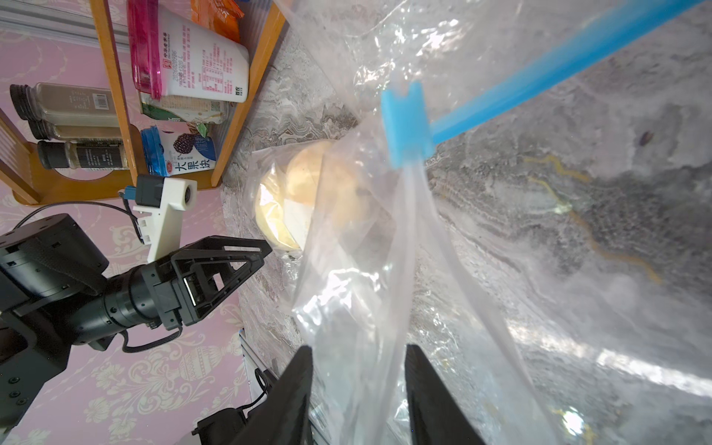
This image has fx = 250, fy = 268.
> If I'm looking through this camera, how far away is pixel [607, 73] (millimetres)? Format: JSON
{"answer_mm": 104}
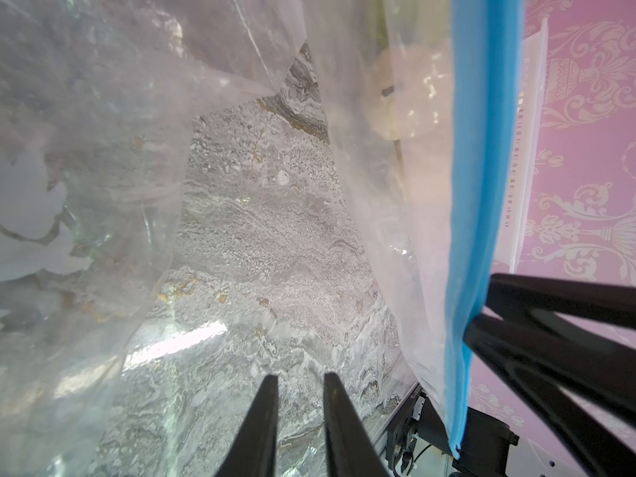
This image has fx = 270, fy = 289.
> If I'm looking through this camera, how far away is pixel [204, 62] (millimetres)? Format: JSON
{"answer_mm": 135}
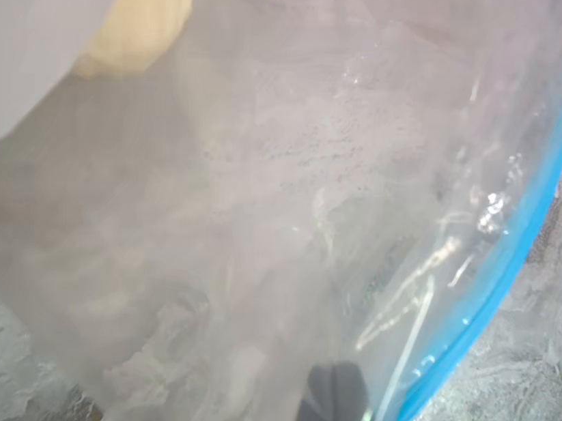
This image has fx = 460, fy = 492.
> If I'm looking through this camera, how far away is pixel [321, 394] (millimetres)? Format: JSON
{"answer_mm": 90}
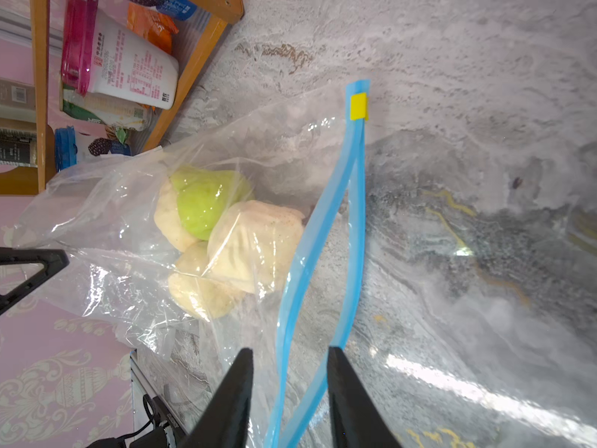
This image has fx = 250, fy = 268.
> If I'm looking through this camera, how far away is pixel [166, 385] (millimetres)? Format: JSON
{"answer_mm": 484}
